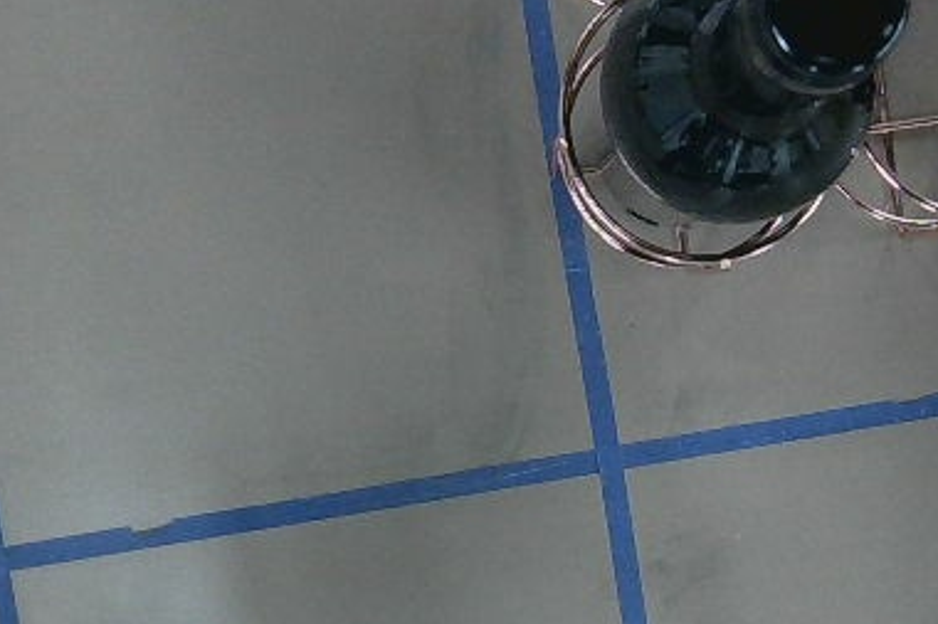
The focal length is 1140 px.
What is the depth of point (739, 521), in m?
0.46
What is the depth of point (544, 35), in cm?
44.7
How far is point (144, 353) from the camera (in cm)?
44.6
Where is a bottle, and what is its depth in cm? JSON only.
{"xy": [801, 18], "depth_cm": 19.9}
